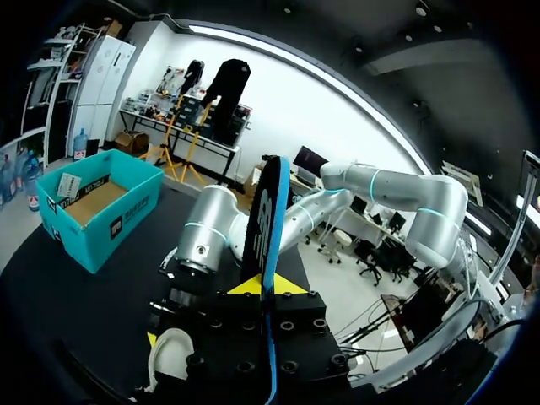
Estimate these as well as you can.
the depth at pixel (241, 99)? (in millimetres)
2535 mm

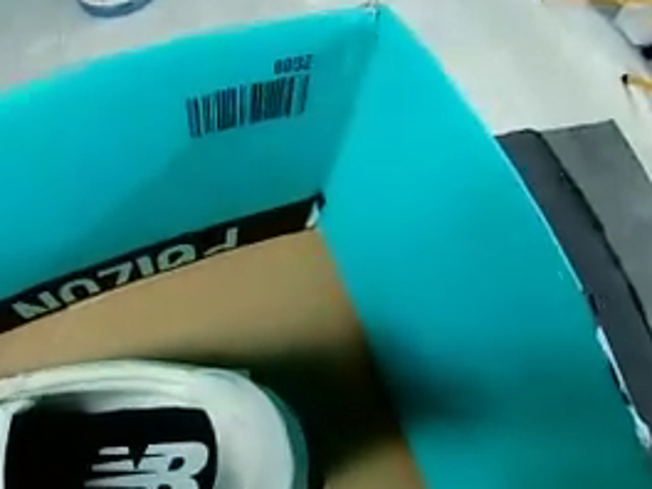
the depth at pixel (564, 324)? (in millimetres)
121 mm

